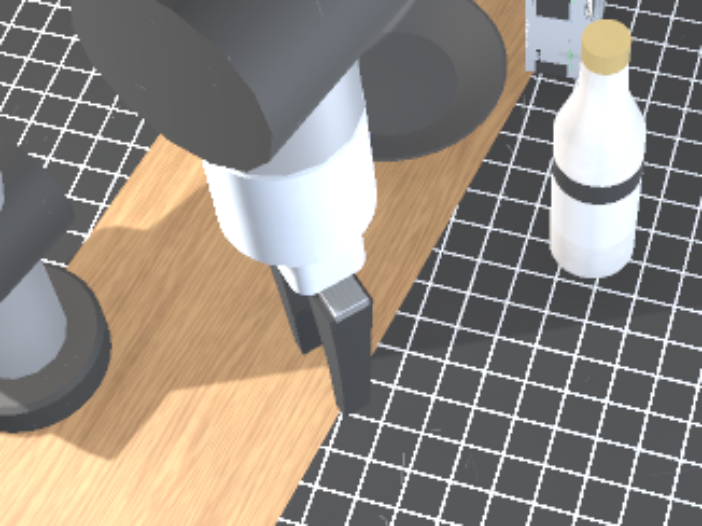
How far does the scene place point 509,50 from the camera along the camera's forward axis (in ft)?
4.332

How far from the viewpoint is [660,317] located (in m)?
1.188

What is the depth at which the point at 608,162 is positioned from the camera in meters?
1.089

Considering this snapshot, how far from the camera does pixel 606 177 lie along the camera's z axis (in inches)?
43.38

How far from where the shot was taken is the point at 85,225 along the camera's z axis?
1.265 metres

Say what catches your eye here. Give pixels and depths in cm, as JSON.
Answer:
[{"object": "bottle", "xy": [597, 160], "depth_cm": 108.8}]
